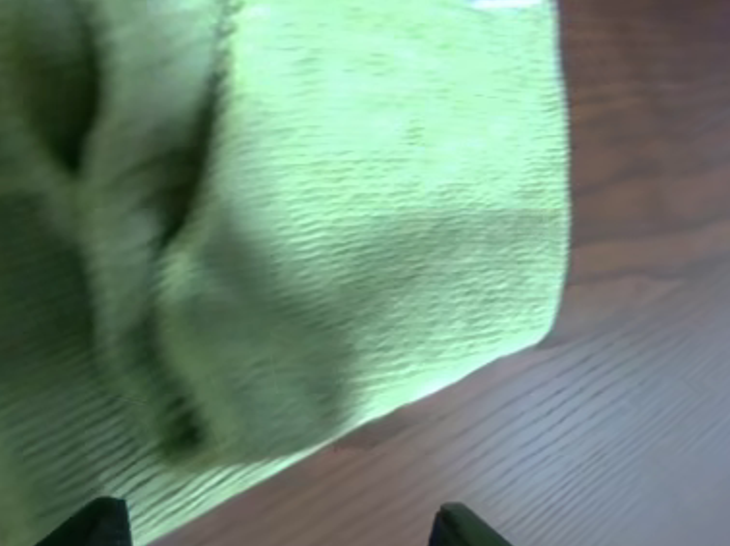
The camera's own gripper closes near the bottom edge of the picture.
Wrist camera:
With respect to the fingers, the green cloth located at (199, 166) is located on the left.
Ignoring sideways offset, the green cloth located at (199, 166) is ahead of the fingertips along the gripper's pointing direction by 3.9 centimetres.
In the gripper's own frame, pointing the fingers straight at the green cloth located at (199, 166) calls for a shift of 1.2 centimetres to the left and 4.6 centimetres up.
